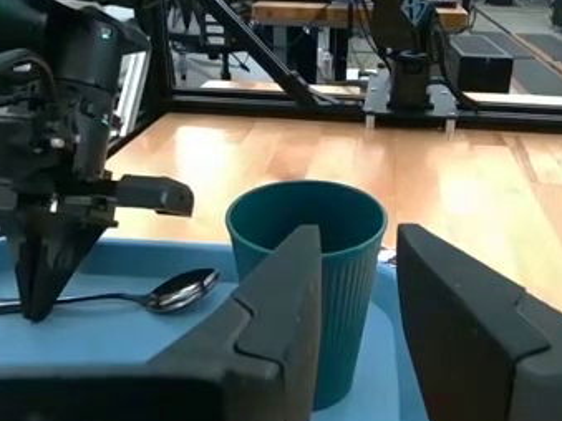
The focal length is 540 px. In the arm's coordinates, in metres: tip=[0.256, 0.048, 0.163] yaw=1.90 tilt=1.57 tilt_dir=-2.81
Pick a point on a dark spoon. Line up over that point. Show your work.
Dark spoon: pixel (179, 292)
Spot straight below the gripper: below the image
Offset right in the image ≈ -0.104 m
Offset up in the image ≈ 0.221 m
Image right, in the arm's axes = (cos(yaw), sin(yaw)) = (cos(1.90), sin(1.90)) = (-0.323, 0.946)
Image up, in the arm's axes = (-sin(yaw), cos(yaw)) = (-0.946, -0.323)
Move = offset right × image right + offset up × image up = -0.104 × (-0.323, 0.946) + 0.221 × (-0.946, -0.323) = (-0.175, -0.170) m
Target = tip + move = (0.256, 0.048) + (-0.175, -0.170) = (0.081, -0.122) m
Distance to move = √((-0.175)² + (-0.170)²) = 0.244 m
Lined up before moving (within 0.02 m)? 0.244 ≥ 0.02, so no
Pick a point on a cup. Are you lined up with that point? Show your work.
Cup: pixel (348, 310)
Spot straight below the gripper: below the image
Offset right in the image ≈ 0.006 m
Offset up in the image ≈ 0.125 m
Image right, in the arm's axes = (cos(yaw), sin(yaw)) = (cos(1.90), sin(1.90)) = (-0.323, 0.946)
Image up, in the arm's axes = (-sin(yaw), cos(yaw)) = (-0.946, -0.323)
Move = offset right × image right + offset up × image up = 0.006 × (-0.323, 0.946) + 0.125 × (-0.946, -0.323) = (-0.120, -0.035) m
Target = tip + move = (0.256, 0.048) + (-0.120, -0.035) = (0.136, 0.013) m
Distance to move = √((-0.120)² + (-0.035)²) = 0.125 m
Lined up (within 0.02 m)? 0.125 ≥ 0.02, so no
